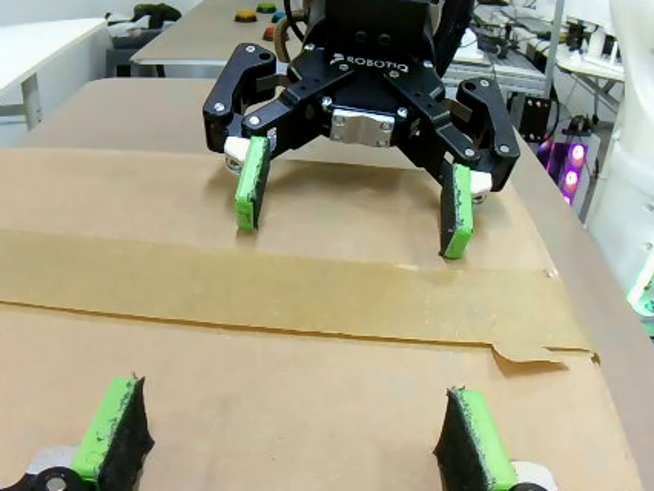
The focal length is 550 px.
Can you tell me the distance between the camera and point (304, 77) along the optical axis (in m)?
0.27

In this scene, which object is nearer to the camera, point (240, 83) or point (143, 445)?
point (143, 445)

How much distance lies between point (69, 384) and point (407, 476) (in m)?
0.10

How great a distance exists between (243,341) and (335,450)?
0.05m

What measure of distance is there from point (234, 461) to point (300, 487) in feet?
0.06

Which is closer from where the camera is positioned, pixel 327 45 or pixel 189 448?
pixel 189 448

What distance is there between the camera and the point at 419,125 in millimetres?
265

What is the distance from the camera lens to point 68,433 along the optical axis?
13.9 cm

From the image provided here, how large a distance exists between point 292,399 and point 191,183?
148 millimetres

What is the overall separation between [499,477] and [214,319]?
0.11 meters

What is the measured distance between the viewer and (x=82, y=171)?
0.28 m

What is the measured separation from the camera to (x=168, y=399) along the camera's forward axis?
0.15 metres

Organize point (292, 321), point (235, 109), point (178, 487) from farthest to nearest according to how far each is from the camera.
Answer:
point (235, 109) > point (292, 321) > point (178, 487)

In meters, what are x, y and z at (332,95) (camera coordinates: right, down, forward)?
(0.003, -0.074, 0.267)

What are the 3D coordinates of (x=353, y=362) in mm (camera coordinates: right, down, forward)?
(9, 38, 176)

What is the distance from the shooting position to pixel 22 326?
0.571 feet

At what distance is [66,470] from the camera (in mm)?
93

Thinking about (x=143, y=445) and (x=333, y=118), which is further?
(x=333, y=118)

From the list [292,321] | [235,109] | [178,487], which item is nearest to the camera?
[178,487]

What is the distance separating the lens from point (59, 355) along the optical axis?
6.51 inches

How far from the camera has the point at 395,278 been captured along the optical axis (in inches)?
8.54

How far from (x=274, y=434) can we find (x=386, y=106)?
174 mm

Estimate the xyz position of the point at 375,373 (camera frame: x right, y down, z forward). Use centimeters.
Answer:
(1.6, 4.1, 17.3)
